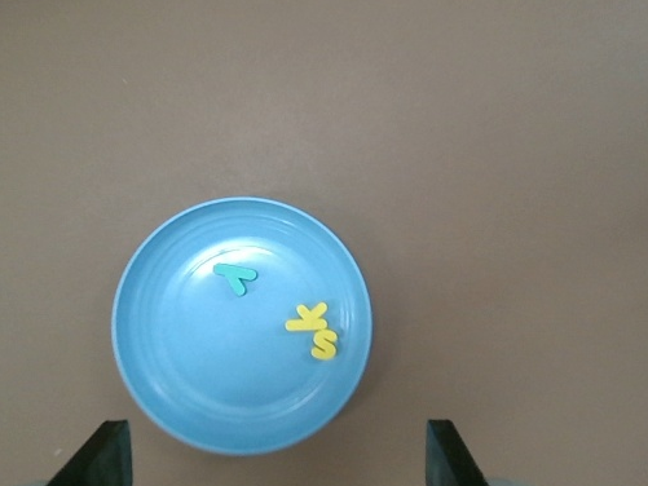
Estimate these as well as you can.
Query: How far into the scene is the blue plate near (192, 365), counting from the camera, in centimetres? Roughly is fine.
Result: 40 centimetres.
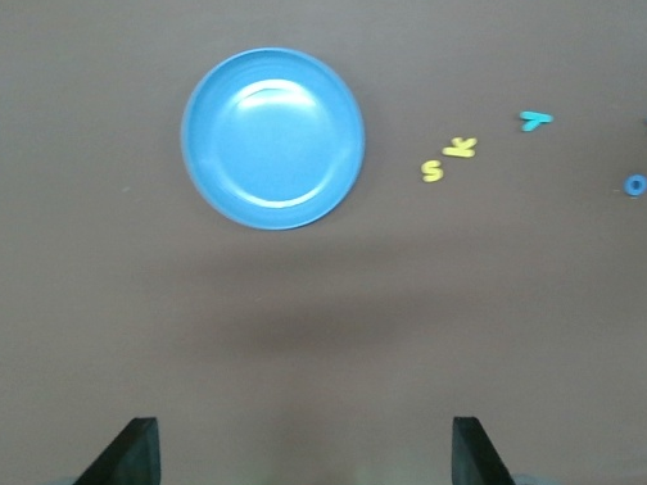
Query: How far into the scene is the blue plate near (272, 139), counting from the camera, in centimetres? Roughly is fine.
Result: 57 centimetres.
